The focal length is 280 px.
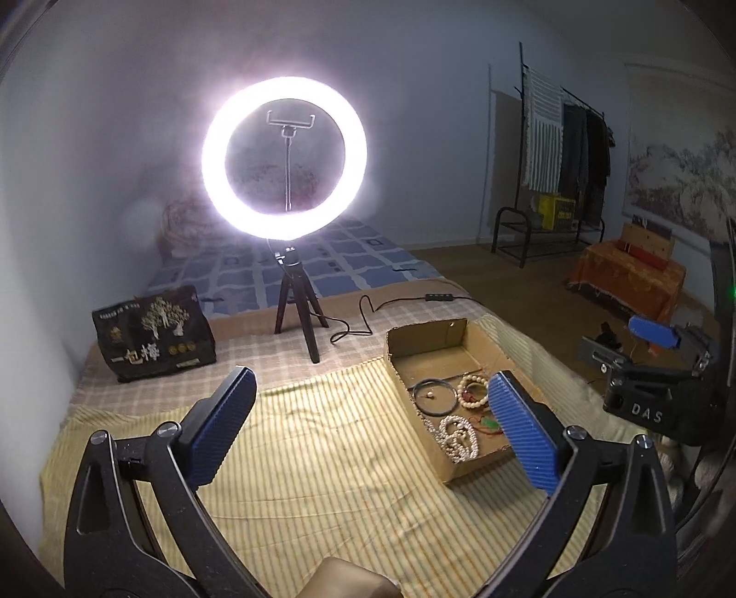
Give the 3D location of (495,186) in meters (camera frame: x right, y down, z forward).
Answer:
(1.040, -0.857, 2.068)

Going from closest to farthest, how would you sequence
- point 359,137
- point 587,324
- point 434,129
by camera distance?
point 359,137, point 587,324, point 434,129

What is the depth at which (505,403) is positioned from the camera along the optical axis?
0.10 meters

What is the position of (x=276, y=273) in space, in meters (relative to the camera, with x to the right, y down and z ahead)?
(-0.298, -0.053, 0.879)

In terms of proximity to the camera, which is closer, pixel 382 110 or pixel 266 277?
pixel 266 277

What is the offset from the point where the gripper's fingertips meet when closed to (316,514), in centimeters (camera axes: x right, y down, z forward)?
(-5.9, 21.6, 10.9)

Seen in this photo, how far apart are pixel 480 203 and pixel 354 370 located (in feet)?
6.73

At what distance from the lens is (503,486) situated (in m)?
0.26

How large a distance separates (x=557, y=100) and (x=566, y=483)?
2509 mm

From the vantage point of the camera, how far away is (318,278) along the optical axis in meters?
0.85

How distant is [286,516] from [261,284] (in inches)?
26.17

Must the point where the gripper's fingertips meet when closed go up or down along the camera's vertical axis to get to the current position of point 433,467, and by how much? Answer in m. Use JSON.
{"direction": "down", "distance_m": 0.186}

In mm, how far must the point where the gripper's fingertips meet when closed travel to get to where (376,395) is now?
311

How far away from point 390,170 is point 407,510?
183.4cm

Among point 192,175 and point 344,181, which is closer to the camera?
point 344,181

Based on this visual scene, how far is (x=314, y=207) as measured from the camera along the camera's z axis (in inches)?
17.30

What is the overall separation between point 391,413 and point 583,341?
28.9 cm

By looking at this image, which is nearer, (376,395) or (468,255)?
(376,395)

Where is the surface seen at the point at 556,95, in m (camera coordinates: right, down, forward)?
(1.450, -1.502, 1.433)

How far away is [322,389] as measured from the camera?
0.42 meters

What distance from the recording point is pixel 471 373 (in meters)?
0.45

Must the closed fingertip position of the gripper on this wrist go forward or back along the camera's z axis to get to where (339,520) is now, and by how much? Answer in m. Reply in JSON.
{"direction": "forward", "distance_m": 0.105}

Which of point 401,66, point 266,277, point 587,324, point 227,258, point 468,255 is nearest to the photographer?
point 266,277

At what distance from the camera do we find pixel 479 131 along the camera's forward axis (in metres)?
1.82

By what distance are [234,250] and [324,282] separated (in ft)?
1.73

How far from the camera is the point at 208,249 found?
3.454ft

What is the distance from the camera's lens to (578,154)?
1.56 m
